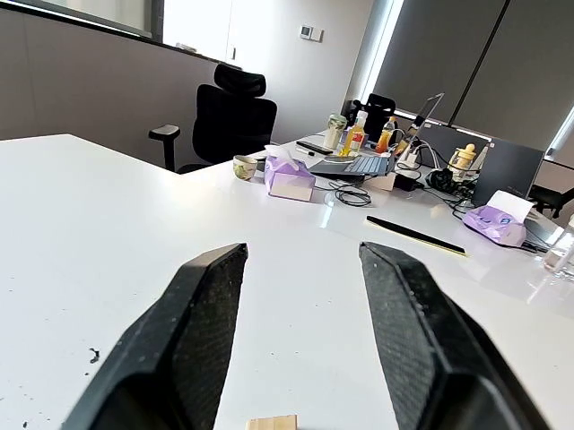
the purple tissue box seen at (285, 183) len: 4.3 inches
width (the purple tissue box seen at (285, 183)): 2.5 inches
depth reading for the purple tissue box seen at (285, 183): 22.5 inches
